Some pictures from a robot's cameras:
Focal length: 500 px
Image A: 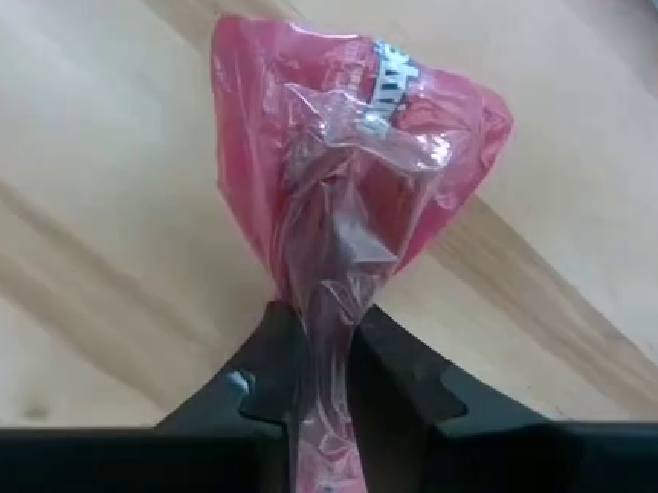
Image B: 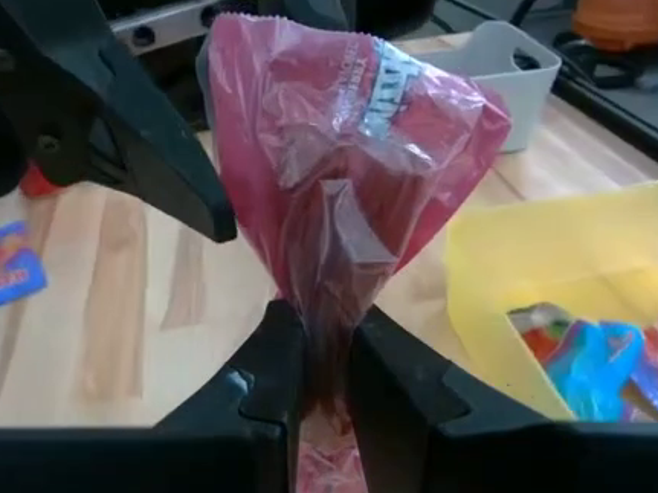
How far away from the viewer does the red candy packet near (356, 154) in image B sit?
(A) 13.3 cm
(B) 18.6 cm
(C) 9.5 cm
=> (C)
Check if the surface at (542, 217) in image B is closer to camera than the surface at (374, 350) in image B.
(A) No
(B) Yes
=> (A)
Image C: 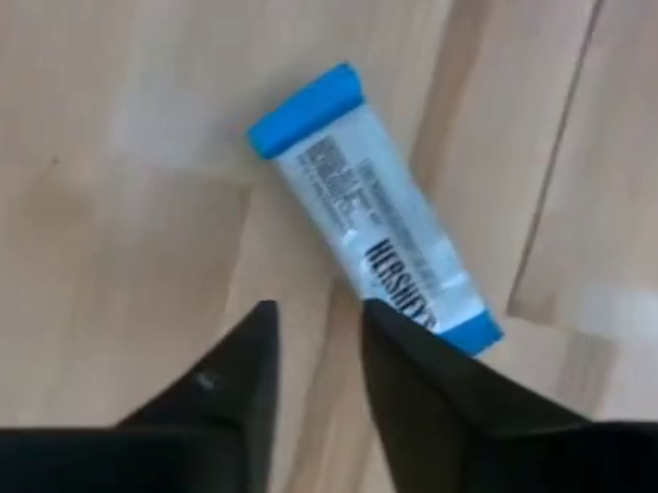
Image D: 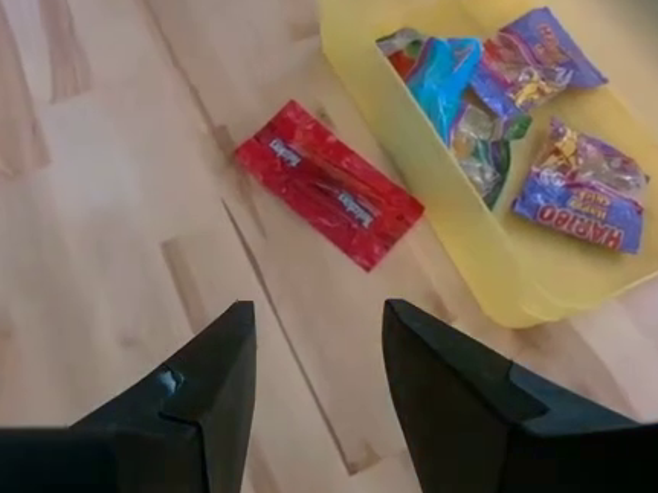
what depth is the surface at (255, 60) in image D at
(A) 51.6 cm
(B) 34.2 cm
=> (B)
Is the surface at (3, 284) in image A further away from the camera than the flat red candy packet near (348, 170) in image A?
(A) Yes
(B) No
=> (A)
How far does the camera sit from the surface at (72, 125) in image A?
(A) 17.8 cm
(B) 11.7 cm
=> (B)
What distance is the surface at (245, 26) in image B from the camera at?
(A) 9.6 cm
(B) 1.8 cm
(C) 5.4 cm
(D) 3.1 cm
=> (A)
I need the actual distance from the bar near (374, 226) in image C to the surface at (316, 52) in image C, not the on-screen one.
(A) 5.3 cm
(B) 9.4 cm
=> (A)
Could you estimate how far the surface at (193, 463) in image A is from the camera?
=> 3.5 cm
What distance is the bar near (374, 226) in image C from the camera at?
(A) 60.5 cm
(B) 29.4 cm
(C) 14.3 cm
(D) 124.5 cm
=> (C)
